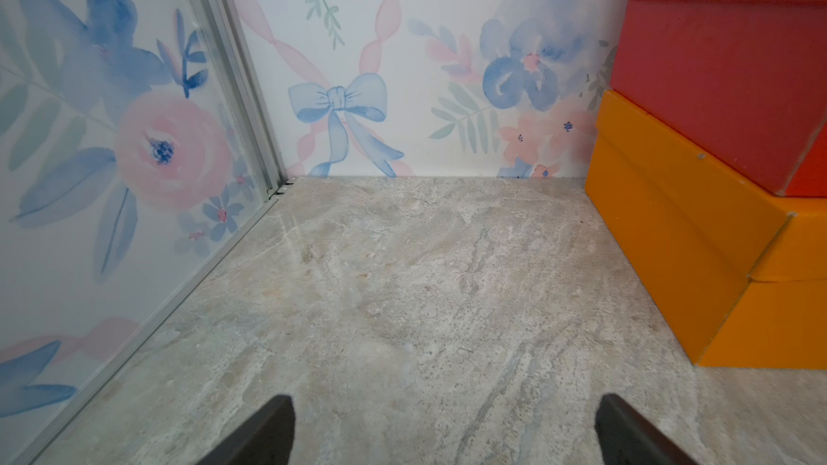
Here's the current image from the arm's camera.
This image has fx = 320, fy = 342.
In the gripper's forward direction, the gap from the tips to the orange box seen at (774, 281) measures 3 in.
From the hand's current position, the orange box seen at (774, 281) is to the right.
